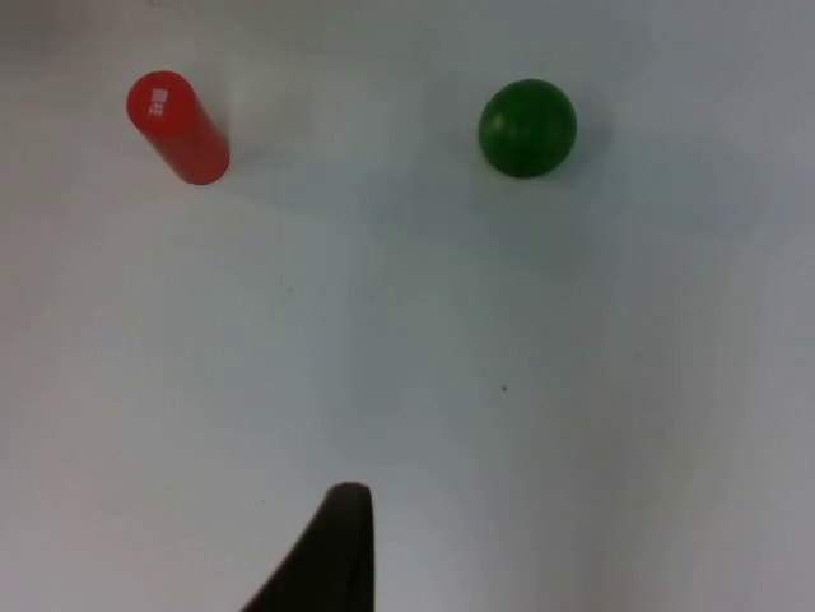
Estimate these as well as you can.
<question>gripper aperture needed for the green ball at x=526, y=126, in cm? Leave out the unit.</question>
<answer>4.4</answer>
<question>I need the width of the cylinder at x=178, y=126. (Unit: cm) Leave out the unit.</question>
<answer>2.7</answer>
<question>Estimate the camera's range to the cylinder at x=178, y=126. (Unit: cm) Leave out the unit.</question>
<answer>32.9</answer>
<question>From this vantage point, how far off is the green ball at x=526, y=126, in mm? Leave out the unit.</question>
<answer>346</answer>
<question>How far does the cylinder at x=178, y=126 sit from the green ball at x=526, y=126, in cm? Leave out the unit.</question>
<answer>15.0</answer>
